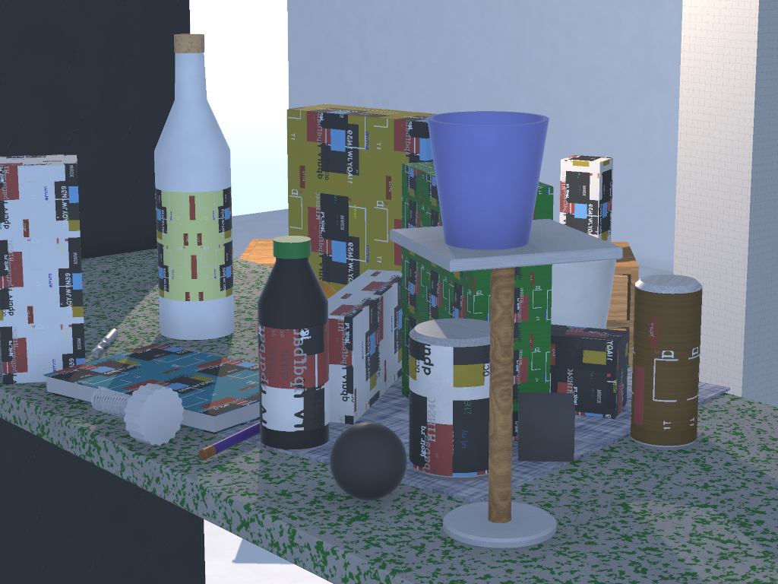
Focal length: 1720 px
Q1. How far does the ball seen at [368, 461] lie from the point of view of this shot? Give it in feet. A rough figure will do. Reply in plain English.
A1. The distance between the lens and the ball seen at [368, 461] is 4 feet.

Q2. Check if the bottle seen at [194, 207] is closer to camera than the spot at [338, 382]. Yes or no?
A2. No.

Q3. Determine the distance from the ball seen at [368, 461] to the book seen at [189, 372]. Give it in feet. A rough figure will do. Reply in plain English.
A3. In the real scene, the ball seen at [368, 461] and the book seen at [189, 372] are separated by 1 foot, point to point.

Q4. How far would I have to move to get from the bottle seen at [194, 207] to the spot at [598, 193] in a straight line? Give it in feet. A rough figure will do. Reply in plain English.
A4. The distance of the bottle seen at [194, 207] from the spot at [598, 193] is about 6 feet.

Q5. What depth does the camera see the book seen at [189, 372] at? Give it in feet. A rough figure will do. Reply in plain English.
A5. The book seen at [189, 372] appears at a camera distance of 5 feet.

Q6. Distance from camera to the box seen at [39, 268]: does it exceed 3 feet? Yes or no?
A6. Yes.

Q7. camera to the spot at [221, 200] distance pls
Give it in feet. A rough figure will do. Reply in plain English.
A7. The spot at [221, 200] has a depth from the camera of 6 feet.

